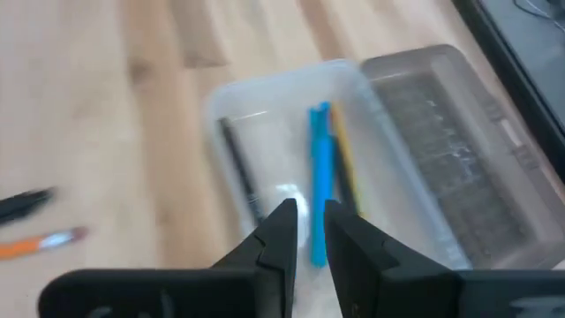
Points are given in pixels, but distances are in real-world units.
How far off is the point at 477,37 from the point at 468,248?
27.1 centimetres

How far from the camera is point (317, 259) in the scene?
0.199 meters

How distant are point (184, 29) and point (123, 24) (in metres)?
0.050

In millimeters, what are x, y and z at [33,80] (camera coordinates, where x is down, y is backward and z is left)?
(-59, -209, 183)

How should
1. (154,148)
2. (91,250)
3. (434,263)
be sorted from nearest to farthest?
(434,263)
(91,250)
(154,148)

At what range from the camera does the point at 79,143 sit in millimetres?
201

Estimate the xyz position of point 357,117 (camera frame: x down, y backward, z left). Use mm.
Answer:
(-38, -252, -66)

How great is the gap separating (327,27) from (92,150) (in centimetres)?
24.7

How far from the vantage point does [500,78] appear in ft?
1.115

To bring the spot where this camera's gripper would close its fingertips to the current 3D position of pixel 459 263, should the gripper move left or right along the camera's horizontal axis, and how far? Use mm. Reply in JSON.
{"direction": "right", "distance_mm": 114}

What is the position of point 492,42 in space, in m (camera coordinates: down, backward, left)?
(-0.143, -0.346, -0.254)

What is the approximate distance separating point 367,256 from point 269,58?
0.779 feet

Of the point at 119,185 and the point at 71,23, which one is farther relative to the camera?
the point at 71,23

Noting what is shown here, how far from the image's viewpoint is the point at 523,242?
0.848 ft

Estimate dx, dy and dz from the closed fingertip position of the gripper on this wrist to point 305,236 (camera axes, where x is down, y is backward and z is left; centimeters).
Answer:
(3.8, -10.7, -0.6)

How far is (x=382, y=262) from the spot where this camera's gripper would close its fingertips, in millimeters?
49

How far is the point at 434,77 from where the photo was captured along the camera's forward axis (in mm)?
305

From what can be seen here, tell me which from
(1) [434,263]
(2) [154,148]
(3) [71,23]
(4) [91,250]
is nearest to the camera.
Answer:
(1) [434,263]

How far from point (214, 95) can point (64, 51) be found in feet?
0.423

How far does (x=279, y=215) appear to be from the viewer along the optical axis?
90 mm

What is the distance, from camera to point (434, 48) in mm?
288

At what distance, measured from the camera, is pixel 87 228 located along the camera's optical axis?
0.183 m

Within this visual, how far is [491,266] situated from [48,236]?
1.093ft

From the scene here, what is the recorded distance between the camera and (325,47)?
0.958 feet

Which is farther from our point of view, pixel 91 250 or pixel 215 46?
pixel 215 46

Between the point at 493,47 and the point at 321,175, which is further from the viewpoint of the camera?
the point at 493,47

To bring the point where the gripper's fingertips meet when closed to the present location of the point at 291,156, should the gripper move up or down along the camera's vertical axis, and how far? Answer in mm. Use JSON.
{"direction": "up", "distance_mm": 22}
